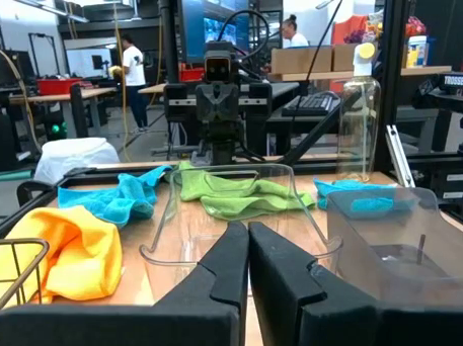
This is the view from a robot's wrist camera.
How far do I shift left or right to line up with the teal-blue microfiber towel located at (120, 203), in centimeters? 16.5 to the left
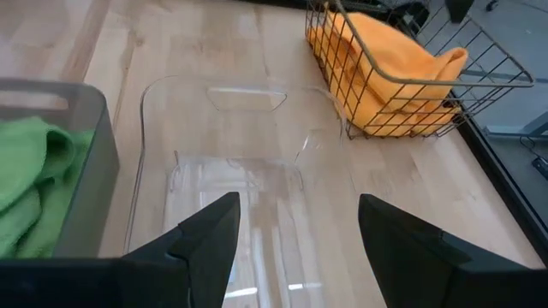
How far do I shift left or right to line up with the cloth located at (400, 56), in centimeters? 16.4 to the right
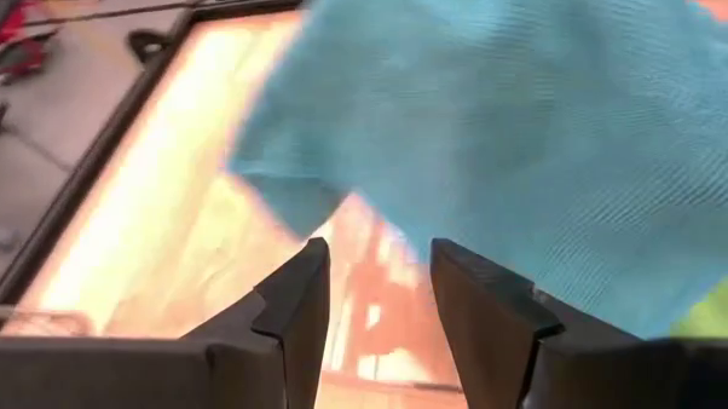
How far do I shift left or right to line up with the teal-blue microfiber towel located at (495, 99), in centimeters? 4.3 to the right
